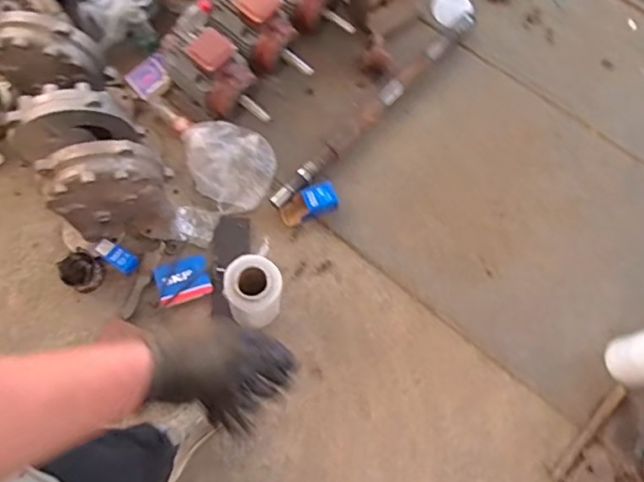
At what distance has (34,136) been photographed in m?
1.38

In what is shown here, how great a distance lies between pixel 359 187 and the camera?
1.64 metres

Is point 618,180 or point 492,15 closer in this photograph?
point 618,180

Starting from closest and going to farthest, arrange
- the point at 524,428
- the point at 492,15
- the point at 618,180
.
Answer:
the point at 524,428, the point at 618,180, the point at 492,15

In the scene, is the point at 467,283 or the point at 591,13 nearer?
the point at 467,283

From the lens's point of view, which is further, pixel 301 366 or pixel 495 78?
pixel 495 78

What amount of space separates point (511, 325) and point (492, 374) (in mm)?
144

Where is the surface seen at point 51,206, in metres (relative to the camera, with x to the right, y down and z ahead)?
(-0.645, -0.082, 1.328)

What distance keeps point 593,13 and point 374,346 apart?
136.0 cm

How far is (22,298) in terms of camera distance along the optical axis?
1496mm

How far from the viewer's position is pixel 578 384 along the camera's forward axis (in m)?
1.46

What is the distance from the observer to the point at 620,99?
1.76 meters

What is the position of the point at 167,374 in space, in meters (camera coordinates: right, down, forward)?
(-0.145, 0.126, 0.526)

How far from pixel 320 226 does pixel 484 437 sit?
27.82 inches

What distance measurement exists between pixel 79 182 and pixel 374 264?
0.79 m

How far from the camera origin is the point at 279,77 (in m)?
1.72

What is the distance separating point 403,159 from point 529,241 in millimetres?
432

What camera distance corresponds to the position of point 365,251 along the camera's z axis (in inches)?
62.39

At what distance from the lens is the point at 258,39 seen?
1.61 metres

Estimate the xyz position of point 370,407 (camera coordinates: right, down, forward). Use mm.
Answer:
(127, 433, 1452)

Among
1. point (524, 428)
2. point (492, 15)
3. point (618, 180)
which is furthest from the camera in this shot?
point (492, 15)

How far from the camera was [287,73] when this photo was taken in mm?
1715

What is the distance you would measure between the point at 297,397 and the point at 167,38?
1.12m
